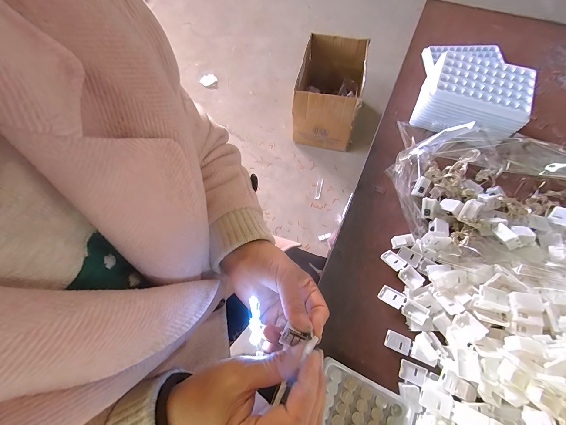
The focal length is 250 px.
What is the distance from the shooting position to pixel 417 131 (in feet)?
1.373

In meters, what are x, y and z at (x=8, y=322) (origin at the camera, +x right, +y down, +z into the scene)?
(-0.140, 0.056, 0.130)

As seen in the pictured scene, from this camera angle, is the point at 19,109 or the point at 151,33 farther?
the point at 151,33

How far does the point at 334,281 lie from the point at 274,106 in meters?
1.238

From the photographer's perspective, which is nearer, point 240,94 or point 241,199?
point 241,199

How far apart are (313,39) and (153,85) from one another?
3.846 ft

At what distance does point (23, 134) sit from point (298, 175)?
1.113 meters

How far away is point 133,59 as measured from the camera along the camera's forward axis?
19.3 cm

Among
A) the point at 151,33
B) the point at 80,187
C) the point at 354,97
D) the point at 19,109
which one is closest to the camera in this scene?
the point at 19,109

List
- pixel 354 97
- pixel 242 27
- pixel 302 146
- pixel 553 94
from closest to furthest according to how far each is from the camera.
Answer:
1. pixel 553 94
2. pixel 354 97
3. pixel 302 146
4. pixel 242 27

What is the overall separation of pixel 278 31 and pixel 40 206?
1.861 m

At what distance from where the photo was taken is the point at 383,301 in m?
0.314

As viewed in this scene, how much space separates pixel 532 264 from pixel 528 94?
0.764ft

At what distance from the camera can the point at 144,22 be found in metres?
0.201

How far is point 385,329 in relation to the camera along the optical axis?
30.6 cm

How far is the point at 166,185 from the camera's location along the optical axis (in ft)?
0.736

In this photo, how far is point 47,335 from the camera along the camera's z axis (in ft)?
0.458

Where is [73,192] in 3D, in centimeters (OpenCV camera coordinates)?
(-13.3, -1.3, 16.1)

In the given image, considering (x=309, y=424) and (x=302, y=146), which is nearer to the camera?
(x=309, y=424)

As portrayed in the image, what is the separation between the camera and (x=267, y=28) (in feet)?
5.343

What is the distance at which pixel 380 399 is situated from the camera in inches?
10.17

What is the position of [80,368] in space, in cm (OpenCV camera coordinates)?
(-12.8, 9.8, 16.0)

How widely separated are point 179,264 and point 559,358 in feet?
1.174
